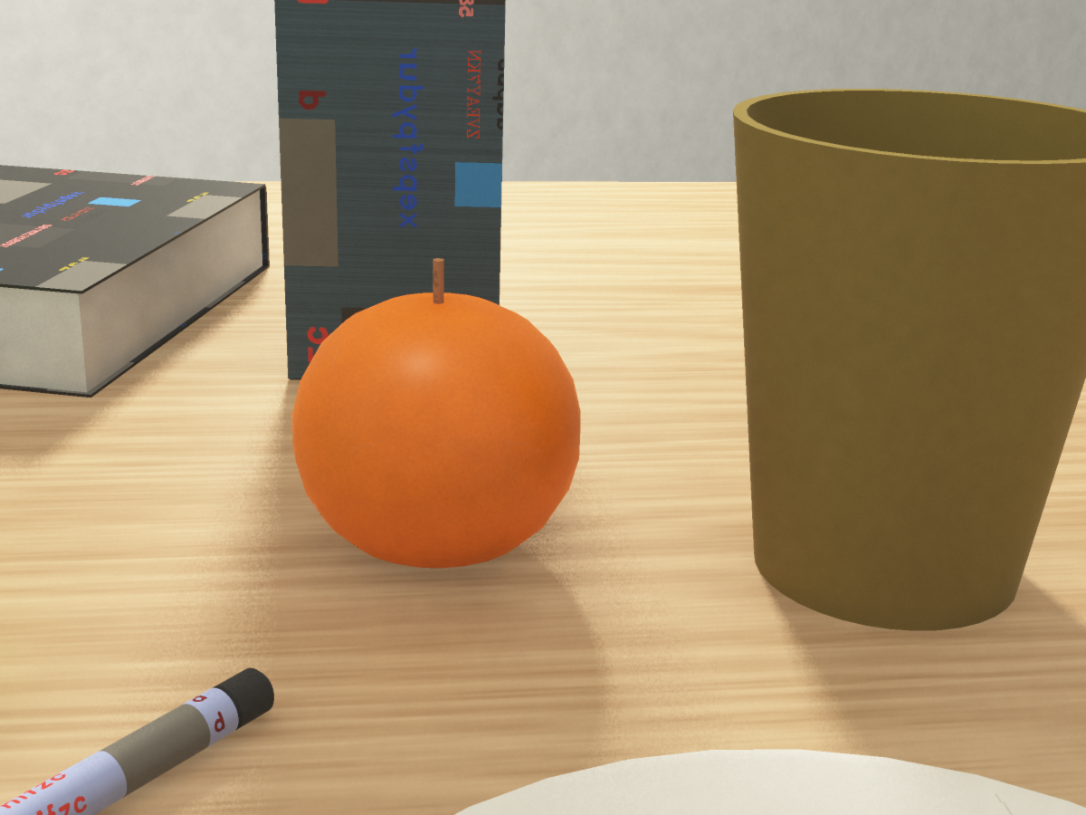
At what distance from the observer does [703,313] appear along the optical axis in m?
0.543

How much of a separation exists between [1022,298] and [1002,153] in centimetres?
7.5

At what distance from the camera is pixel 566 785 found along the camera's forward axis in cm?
23.5

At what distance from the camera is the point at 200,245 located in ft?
1.704

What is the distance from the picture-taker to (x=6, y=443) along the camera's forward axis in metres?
0.409

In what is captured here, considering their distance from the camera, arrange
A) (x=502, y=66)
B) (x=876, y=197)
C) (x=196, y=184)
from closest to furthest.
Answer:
(x=876, y=197)
(x=502, y=66)
(x=196, y=184)

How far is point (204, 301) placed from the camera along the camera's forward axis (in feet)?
1.733

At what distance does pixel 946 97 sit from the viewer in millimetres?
353

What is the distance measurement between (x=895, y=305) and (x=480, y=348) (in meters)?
0.090

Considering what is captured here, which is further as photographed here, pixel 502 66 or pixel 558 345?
pixel 558 345

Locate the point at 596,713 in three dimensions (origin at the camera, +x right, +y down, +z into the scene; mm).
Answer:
(11, 61, 290)

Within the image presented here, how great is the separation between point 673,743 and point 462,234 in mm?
210

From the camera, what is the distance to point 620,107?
372.3cm

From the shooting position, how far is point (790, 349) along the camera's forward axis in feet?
1.018

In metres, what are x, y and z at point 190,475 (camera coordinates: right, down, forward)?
(-0.095, 0.018, 0.392)

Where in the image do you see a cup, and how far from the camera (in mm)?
(908,342), 293 mm

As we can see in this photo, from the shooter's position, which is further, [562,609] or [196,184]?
[196,184]

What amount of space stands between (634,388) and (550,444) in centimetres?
14.5
